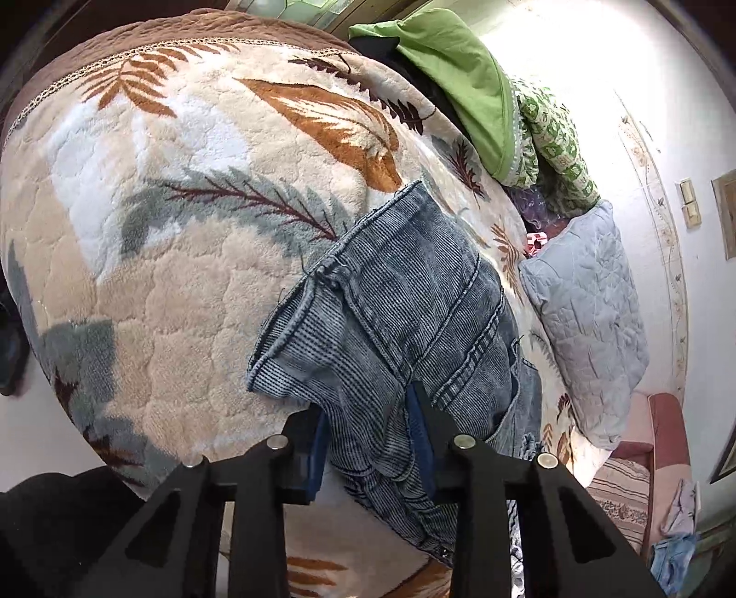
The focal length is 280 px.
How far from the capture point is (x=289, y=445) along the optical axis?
0.08 metres

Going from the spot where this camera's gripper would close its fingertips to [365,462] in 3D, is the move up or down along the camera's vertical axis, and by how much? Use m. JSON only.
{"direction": "down", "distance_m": 0.029}

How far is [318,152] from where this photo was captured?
165 millimetres

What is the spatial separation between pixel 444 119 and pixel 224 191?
36.9cm

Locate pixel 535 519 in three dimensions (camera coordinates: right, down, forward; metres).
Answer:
(0.045, 0.054, 0.050)

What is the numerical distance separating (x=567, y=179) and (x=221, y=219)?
0.69 meters

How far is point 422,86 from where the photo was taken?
1.064 ft

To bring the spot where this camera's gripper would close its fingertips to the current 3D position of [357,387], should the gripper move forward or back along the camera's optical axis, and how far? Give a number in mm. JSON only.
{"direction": "back", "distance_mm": 25}

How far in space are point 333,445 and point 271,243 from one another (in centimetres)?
9.7

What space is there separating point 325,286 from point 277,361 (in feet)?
0.11

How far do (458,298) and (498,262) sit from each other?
0.28m

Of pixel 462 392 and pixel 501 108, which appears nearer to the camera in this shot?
pixel 462 392

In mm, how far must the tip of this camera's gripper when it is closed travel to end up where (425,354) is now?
33

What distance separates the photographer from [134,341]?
0.08 meters

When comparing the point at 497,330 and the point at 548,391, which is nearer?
the point at 497,330

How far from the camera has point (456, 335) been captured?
0.489ft

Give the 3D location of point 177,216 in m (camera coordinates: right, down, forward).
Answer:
(-0.084, -0.044, 0.099)

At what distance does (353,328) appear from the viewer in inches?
4.35

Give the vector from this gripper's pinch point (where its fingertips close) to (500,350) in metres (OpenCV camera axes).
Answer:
(0.090, -0.012, 0.042)

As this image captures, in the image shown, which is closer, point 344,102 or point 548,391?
point 344,102

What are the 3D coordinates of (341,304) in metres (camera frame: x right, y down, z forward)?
(-0.010, -0.005, 0.109)

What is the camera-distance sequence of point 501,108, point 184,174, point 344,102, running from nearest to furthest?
1. point 184,174
2. point 344,102
3. point 501,108

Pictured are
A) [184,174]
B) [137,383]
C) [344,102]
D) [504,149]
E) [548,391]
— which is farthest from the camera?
[548,391]

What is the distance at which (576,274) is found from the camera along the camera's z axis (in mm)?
457

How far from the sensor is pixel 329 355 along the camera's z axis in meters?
0.10

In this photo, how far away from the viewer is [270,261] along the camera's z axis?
0.414 ft

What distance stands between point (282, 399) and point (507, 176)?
21.79 inches
